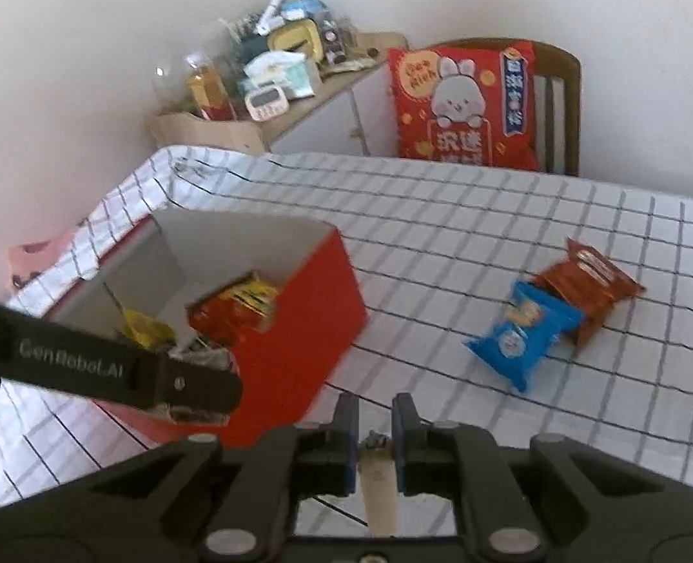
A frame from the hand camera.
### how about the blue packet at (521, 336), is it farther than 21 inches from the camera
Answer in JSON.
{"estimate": false}

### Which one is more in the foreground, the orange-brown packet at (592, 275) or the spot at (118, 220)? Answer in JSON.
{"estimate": "orange-brown packet at (592, 275)"}

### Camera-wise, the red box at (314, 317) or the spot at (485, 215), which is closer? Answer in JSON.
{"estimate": "red box at (314, 317)"}

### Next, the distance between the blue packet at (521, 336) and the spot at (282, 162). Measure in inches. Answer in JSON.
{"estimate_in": 21.9}

